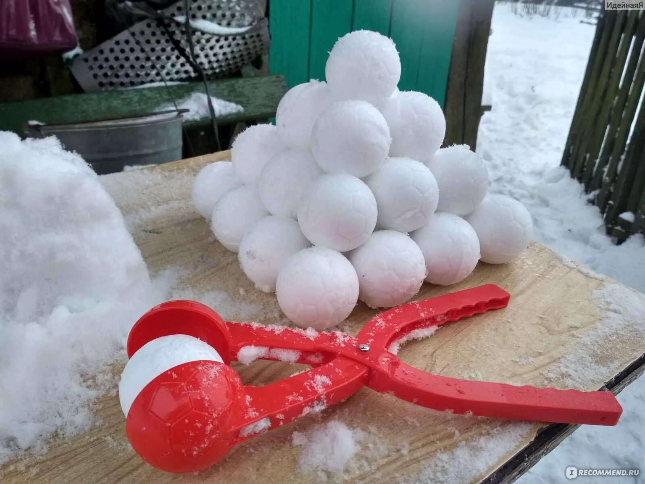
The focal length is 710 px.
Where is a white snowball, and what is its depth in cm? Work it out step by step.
Pixel: (160, 363)
Endpoints: (119, 387), (201, 341)
Apparent span = √((201 − 119)² + (387 − 341)²) = 94 px
Actual span ≈ 6.9 cm
Depth = focal length × actual span / apparent span = 710 × 6.9 / 94 = 52.1 cm
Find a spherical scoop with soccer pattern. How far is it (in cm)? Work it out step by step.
Pixel: (231, 412)
Endpoints: (119, 385), (611, 393)
Apparent span = √((611 − 119)² + (393 − 385)²) = 492 px
Actual span ≈ 38.7 cm
Depth = focal length × actual span / apparent span = 710 × 38.7 / 492 = 55.8 cm
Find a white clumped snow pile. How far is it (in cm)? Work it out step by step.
Pixel: (354, 193)
Endpoints: (192, 193), (520, 203)
Apparent span = √((520 − 192)² + (203 − 193)²) = 328 px
Actual span ≈ 32.2 cm
Depth = focal length × actual span / apparent span = 710 × 32.2 / 328 = 69.7 cm
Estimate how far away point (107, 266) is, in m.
0.652
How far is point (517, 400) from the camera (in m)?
0.563
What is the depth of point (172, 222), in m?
0.835
